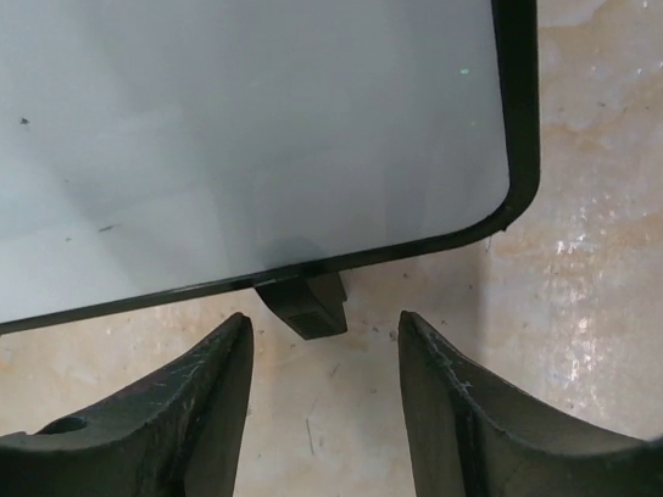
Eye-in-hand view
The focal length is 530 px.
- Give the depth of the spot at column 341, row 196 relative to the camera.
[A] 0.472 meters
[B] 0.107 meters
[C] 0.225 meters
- B
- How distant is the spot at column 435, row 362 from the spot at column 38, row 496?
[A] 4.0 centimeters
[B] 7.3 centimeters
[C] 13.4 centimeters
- B
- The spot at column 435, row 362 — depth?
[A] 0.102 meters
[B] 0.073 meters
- A
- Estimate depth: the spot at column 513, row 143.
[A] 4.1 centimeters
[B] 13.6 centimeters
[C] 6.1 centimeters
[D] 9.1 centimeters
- D
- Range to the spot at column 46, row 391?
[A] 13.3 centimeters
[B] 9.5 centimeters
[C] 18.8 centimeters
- C
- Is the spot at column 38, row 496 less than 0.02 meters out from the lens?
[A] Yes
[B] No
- B
